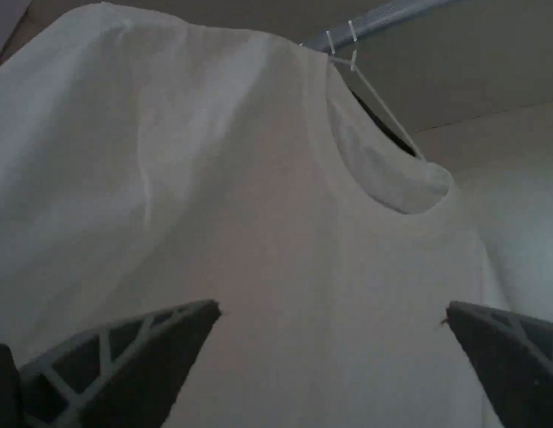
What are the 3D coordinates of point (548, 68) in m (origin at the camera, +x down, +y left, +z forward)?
(-0.180, -0.328, 0.371)

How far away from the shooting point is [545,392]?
0.06 meters

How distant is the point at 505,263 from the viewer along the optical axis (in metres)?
0.39

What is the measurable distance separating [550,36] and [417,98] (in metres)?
0.19

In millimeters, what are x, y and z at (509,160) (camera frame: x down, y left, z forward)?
(-70, -303, 426)

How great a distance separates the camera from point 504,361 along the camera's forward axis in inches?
2.99

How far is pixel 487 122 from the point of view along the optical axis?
0.47 metres

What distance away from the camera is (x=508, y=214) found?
0.41m

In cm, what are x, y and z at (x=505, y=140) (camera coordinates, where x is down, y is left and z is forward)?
(-10.0, -30.7, 43.9)

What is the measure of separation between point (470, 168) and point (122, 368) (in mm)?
499

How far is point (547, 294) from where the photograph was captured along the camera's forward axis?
348 millimetres

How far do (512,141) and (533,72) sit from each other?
0.305 ft

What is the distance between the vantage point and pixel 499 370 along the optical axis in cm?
7.8

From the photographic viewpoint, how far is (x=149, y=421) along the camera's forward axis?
83mm

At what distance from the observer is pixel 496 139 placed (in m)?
0.45
